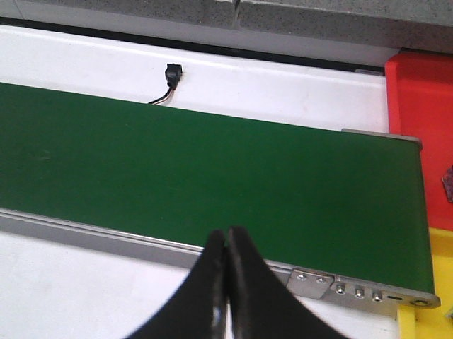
Query: Alignment to the small black connector seen at (173,72), two components please: lateral and vertical. Give it in m.
Result: Left 0.078 meters, up 0.015 meters
Query: What's the left/right, up/down, in/out move that gets the jaws onto the yellow tray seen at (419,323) in m?
Result: Right 0.173 meters, down 0.179 meters, forward 0.150 meters
Query: How far does the arm still need to advance before the fingertips are even with the small black connector seen at (173,72) in m?
Result: ~0.410 meters
